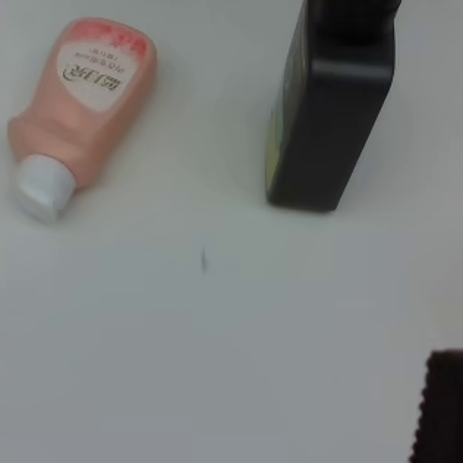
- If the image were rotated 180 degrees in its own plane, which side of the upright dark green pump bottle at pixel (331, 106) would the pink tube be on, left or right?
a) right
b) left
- a
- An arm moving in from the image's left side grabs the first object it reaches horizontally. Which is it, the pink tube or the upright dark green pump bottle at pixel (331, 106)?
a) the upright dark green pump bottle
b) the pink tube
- b
